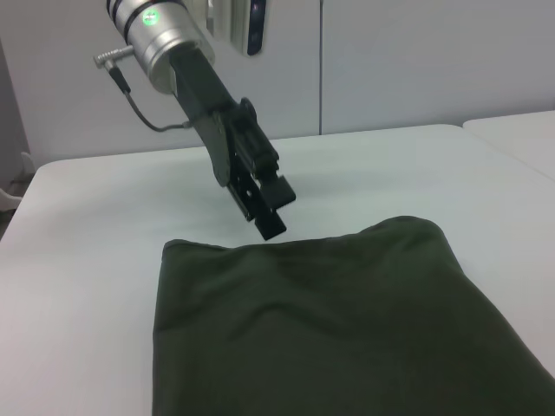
closest to cam between the shirt seen at (x=338, y=329) and the spot seen at (x=88, y=225)? -> shirt
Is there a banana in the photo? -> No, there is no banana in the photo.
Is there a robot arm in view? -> Yes, a robot arm with a dark gripper reaches in from the top.
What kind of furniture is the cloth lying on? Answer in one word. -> Table
From where this photo was taken, how far away is the spot at pixel (x=512, y=69)? Report lengths in cm. Just the number. -> 81
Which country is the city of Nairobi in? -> Nairobi is in Kenya.
